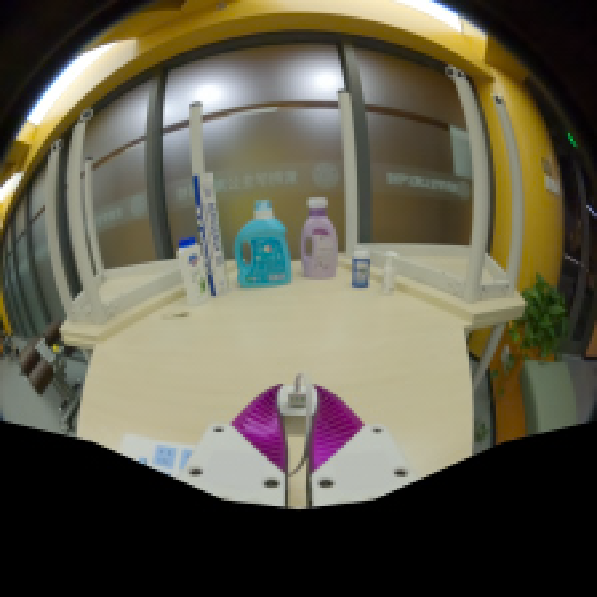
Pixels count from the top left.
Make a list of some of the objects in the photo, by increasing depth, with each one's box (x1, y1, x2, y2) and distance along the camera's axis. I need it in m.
- blue and white box: [192, 173, 229, 296], 0.577 m
- small white bottle: [176, 237, 211, 306], 0.616 m
- small white bottle: [381, 251, 397, 296], 0.630 m
- blue detergent bottle: [235, 200, 291, 288], 0.732 m
- purple detergent bottle: [301, 197, 338, 280], 0.739 m

